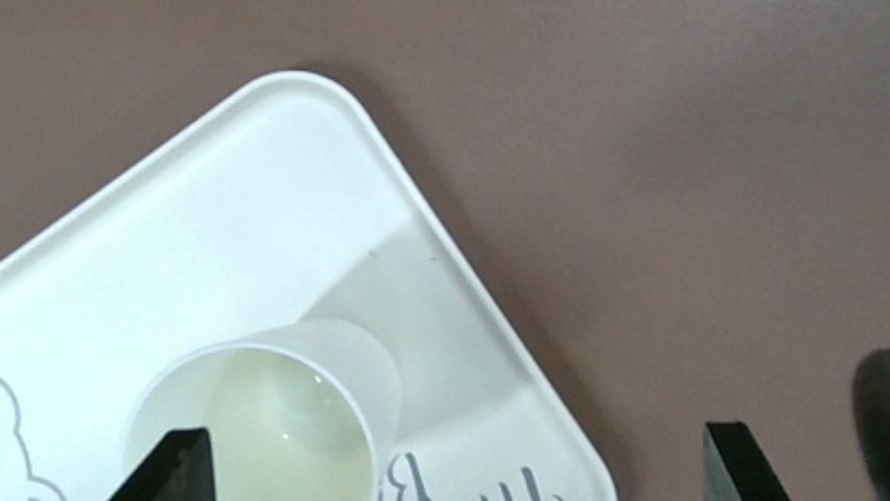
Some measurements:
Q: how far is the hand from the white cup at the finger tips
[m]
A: 0.174
